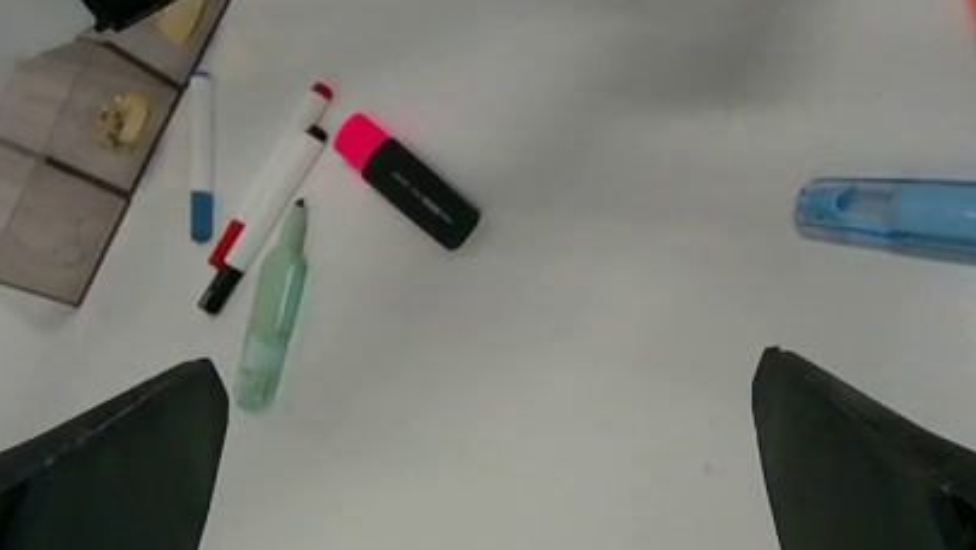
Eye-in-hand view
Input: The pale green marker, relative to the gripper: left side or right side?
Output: left
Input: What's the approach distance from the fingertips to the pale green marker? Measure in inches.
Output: 9.4
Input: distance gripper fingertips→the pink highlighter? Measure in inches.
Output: 13.5
